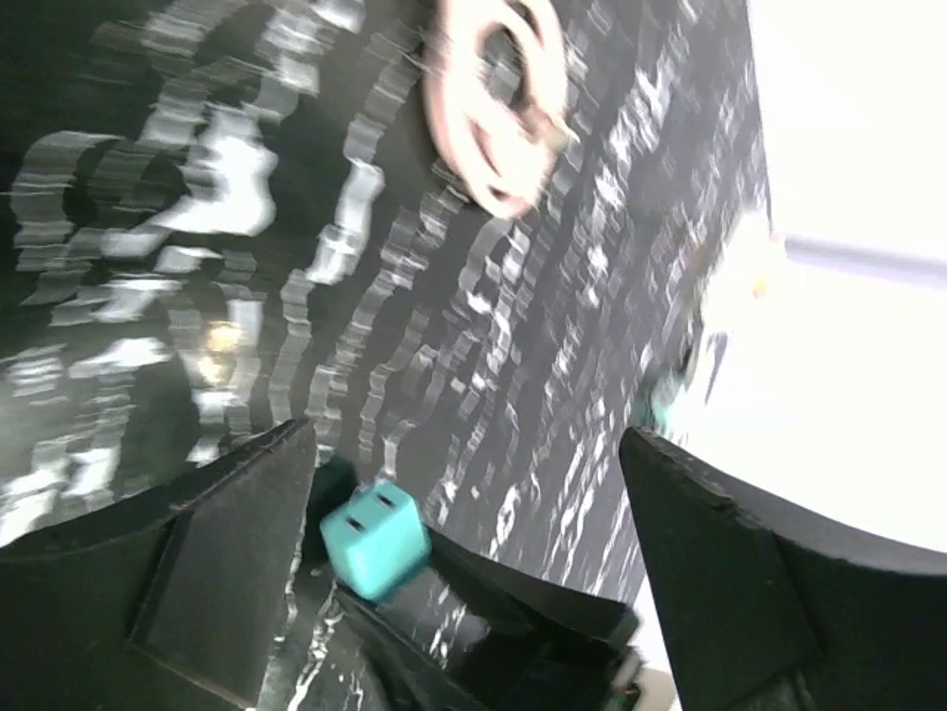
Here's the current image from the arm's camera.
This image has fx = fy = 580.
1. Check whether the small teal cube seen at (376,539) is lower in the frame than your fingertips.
Yes.
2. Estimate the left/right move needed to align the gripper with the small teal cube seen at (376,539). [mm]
The horizontal offset in the image from the tool tip to the small teal cube seen at (376,539) is 42 millimeters to the left.
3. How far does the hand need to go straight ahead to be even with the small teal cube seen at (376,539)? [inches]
The fingertips would come level with the small teal cube seen at (376,539) after a forward move of 0.9 inches.
